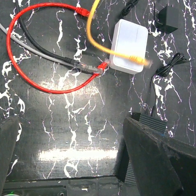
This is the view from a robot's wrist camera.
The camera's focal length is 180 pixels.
L/R offset from the fingertips to the plug at [143, 61] (mm): right by 150
distance, fingertips to the white-grey box at [128, 45] (mm): 278
end effector advance needed to reach the plug at [143, 61] (mm): 217
